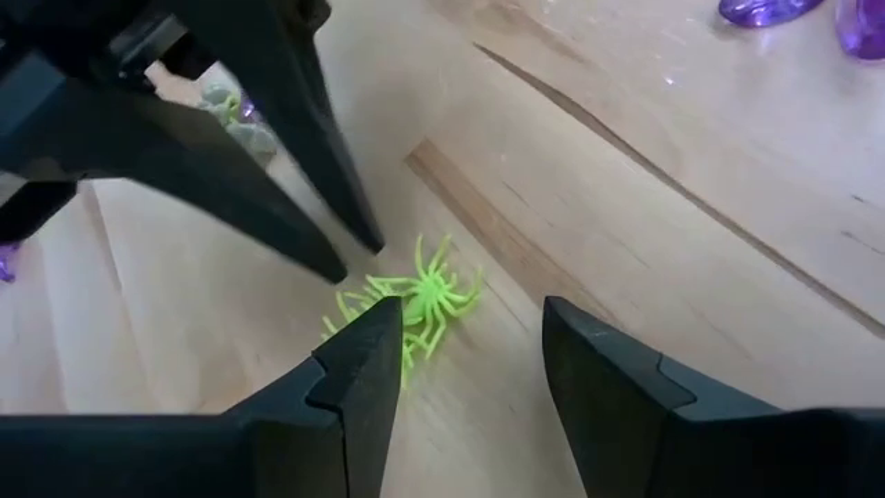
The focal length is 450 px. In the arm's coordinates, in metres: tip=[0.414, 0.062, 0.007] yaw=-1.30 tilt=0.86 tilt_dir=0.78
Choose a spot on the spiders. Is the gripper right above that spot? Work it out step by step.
Spiders: pixel (422, 293)
Going straight down, the gripper lands at: (499, 329)
Error right in the picture ≈ -0.022 m
Error up in the picture ≈ 0.012 m
Picture right, in the arm's axes = (cos(yaw), sin(yaw)) = (cos(-1.30), sin(-1.30)) = (0.267, -0.964)
Picture up, in the arm's axes = (-sin(yaw), cos(yaw)) = (0.964, 0.267)
Move = error right × picture right + error up × picture up = -0.022 × (0.267, -0.964) + 0.012 × (0.964, 0.267) = (0.006, 0.024) m
Goal = tip + move = (0.414, 0.062) + (0.006, 0.024) = (0.420, 0.086) m
Length of the move = √(0.006² + 0.024²) = 0.025 m
Lined up (within 0.02 m)? 0.025 ≥ 0.02, so no
